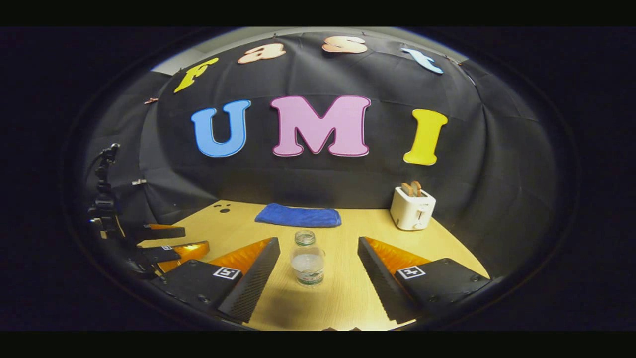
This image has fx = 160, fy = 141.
Give the depth of the surface at 299,207 relative to the camera. I need it in centimeters. approx. 73 centimetres
Distance from the surface at 411,147 to the surface at 326,161? I need it in centimeters. approx. 36 centimetres
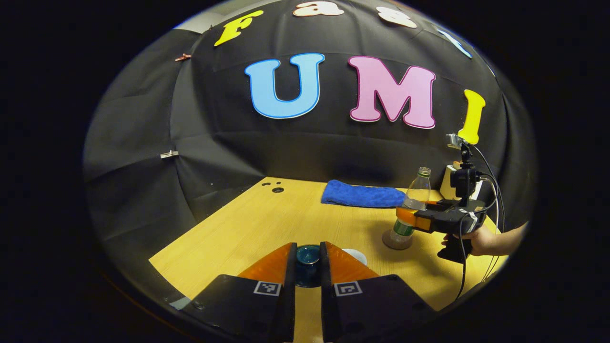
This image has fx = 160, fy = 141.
Give the depth of the surface at 194,191 relative to the camera. I need it in centimeters. approx. 69 centimetres
Distance from the surface at 270,133 to the surface at 194,191? I need it in centimeters. approx. 57 centimetres
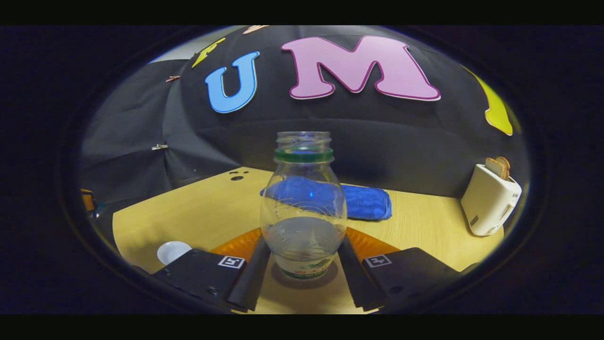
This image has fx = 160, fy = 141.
Give the depth of the surface at 264,229 relative to the camera. I need it in centimeters. approx. 10 centimetres
Distance from the surface at 385,122 to the surface at 383,237? I need it in centimeters. approx. 30 centimetres
